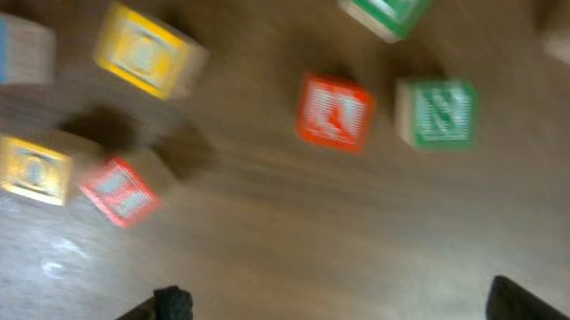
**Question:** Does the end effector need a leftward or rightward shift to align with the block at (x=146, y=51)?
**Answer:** left

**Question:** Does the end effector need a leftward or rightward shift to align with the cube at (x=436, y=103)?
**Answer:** right

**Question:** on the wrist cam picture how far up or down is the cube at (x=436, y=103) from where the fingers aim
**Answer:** up 0.034 m

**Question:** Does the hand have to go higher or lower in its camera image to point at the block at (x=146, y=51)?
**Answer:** up

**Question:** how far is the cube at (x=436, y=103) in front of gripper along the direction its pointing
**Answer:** 0.095 m

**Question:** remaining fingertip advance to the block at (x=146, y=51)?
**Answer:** 0.097 m

